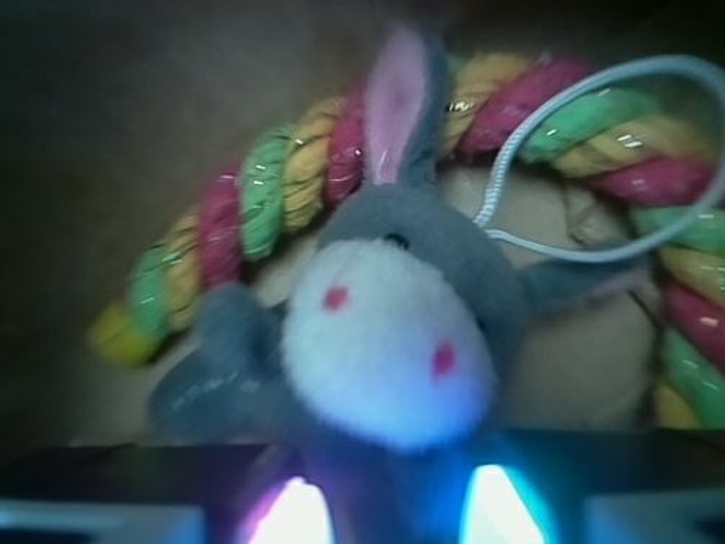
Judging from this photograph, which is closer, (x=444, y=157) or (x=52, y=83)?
(x=52, y=83)

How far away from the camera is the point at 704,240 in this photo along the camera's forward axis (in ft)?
0.252

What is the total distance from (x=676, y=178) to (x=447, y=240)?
4.0cm

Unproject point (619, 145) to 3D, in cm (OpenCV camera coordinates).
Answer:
(4.3, -2.1, 7.9)

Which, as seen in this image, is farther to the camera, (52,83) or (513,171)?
(513,171)

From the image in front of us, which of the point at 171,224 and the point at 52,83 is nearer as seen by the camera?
the point at 52,83

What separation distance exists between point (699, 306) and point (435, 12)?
7.3cm

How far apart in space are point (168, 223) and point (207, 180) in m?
0.012

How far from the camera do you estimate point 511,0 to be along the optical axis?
0.095 meters

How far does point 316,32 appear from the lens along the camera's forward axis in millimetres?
90

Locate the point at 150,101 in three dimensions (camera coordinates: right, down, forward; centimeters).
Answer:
(-3.8, -3.0, 8.5)

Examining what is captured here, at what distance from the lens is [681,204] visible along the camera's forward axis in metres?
0.078

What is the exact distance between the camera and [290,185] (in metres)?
0.091

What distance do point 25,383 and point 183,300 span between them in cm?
4.3

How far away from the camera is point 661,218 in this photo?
8.0 cm

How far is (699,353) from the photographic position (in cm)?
7.8

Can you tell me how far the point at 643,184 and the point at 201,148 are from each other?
8.0cm

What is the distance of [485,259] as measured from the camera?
0.258ft

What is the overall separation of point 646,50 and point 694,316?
56 mm

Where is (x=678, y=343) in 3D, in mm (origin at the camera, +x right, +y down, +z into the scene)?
(57, 13, 82)

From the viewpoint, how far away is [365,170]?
0.089 metres
